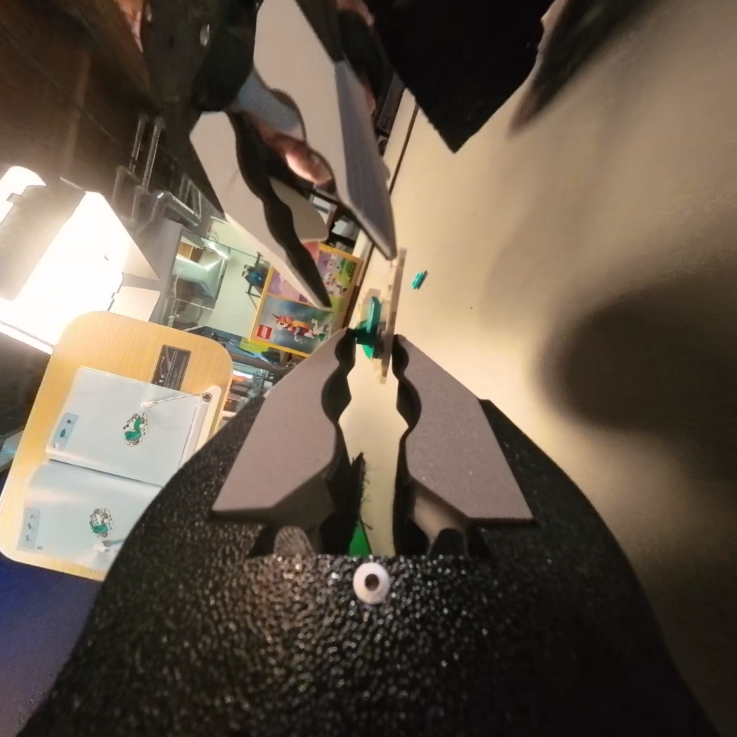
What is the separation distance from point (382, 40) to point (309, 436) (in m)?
0.20

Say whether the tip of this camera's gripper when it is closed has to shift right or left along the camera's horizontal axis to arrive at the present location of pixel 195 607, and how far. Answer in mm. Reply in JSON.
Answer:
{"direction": "left", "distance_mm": 26}

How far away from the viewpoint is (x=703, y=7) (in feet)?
0.38

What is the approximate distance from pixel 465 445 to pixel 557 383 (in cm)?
7.4

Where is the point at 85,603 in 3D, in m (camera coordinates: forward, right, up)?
(1.097, -1.004, -0.834)

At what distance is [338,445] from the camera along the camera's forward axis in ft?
0.26

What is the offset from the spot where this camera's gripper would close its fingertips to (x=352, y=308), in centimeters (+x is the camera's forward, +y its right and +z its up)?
(37.3, -2.8, 8.8)

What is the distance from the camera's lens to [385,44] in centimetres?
16.1

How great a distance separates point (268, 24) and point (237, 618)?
0.17 m

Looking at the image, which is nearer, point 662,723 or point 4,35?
point 662,723

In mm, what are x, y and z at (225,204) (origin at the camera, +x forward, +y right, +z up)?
(138, -64, 73)

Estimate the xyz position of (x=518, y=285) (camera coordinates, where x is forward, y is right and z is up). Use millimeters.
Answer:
(166, 80, 44)

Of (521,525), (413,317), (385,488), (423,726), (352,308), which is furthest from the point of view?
(352,308)

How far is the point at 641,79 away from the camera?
0.430ft

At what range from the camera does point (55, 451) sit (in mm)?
403

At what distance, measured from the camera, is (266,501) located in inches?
2.57

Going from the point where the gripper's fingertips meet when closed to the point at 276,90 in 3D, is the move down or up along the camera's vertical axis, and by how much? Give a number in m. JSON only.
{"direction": "up", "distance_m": 0.089}

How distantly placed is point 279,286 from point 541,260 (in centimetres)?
43.0

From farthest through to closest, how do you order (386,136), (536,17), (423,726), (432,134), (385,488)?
1. (386,136)
2. (432,134)
3. (385,488)
4. (536,17)
5. (423,726)

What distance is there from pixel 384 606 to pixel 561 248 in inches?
6.37

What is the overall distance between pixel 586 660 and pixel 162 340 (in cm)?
50.6

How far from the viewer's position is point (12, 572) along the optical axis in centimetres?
110.7

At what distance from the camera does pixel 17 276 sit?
371 mm

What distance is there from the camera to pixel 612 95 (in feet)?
0.47

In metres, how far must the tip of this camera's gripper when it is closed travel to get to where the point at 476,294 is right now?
0.09

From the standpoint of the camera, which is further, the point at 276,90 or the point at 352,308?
the point at 352,308

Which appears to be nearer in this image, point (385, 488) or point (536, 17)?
point (536, 17)
